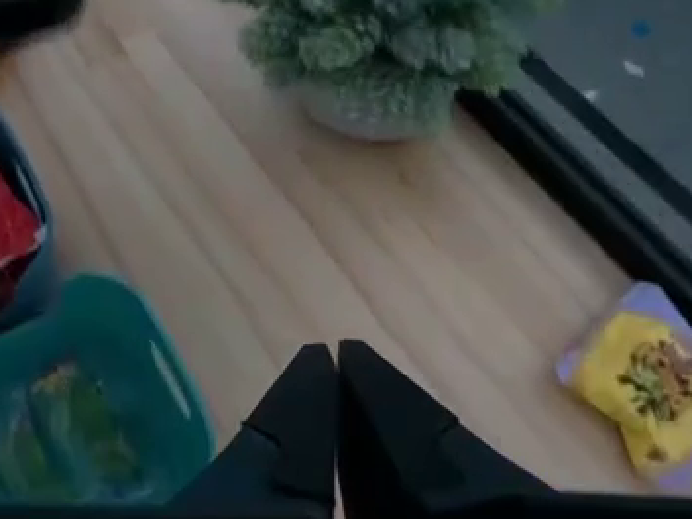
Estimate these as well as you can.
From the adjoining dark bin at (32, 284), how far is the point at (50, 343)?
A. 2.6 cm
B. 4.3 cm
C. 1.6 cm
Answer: A
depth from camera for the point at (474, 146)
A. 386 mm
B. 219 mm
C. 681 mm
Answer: A
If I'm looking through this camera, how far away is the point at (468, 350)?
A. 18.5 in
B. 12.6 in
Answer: B
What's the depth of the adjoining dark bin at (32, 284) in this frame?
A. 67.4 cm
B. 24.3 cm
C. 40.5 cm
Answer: B
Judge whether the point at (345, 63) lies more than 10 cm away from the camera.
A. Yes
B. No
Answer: A
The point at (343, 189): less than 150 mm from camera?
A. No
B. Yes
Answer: A
